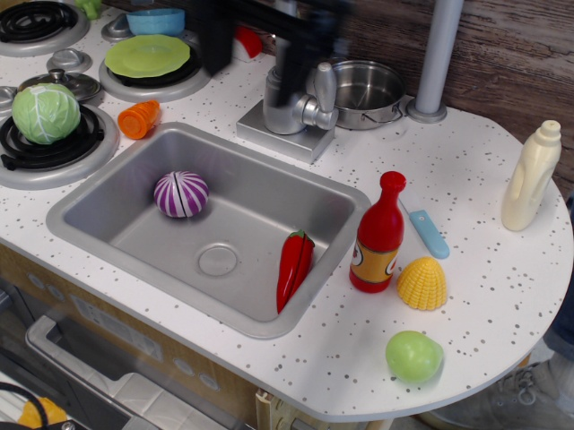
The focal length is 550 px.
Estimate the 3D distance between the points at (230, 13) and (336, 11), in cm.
6.7
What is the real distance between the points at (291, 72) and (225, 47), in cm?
5.8
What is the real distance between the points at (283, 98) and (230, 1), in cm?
6.1
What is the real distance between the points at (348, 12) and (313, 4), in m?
0.018
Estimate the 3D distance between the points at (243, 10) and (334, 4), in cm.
5.5
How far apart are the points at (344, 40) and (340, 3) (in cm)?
2.0
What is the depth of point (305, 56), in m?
0.290
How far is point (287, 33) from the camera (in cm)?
29.8
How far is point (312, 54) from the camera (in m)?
0.292
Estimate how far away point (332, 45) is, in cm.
28.9
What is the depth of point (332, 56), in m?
0.293
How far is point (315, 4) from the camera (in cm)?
27.8
